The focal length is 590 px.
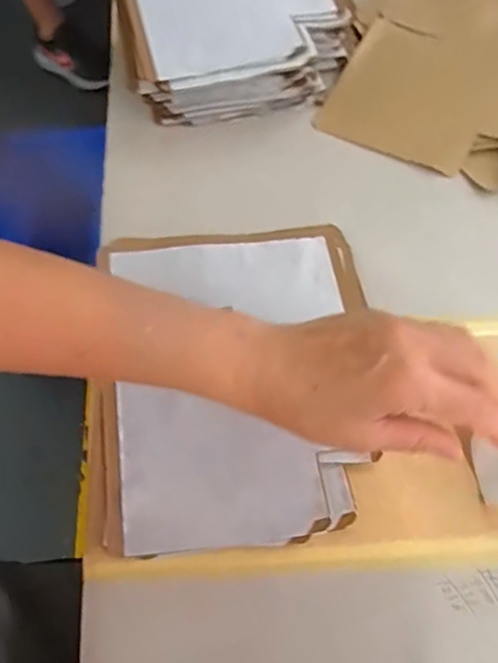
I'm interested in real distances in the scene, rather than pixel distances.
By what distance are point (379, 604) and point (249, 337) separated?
7.41 inches

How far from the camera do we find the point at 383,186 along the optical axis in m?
0.536

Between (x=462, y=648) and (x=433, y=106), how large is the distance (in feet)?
1.492

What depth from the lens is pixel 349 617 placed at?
34.2 centimetres

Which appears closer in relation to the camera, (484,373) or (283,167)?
(484,373)

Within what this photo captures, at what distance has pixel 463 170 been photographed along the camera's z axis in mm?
536

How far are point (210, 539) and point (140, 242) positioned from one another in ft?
0.796

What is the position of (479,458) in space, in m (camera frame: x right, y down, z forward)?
(0.155, 0.088, 0.395)

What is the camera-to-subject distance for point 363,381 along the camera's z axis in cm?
28.3

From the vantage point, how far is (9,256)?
294 mm

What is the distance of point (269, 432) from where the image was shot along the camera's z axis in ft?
1.295

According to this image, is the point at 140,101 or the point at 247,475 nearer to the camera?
the point at 247,475

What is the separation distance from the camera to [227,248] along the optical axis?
476 mm

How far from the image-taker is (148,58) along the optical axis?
53.0cm

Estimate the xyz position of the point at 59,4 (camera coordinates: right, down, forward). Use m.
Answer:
(-0.546, -0.928, 1.760)

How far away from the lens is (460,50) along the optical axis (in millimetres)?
608

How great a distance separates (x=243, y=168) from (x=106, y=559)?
38.1cm

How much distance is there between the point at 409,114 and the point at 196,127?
0.196 m

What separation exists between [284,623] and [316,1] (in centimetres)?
51.7

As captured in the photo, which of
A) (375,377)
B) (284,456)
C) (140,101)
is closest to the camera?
(375,377)

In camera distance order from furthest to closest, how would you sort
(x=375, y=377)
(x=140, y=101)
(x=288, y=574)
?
(x=140, y=101) → (x=288, y=574) → (x=375, y=377)

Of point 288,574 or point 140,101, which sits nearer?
point 288,574

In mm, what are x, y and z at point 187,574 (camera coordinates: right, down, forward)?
(-38, 151, 348)
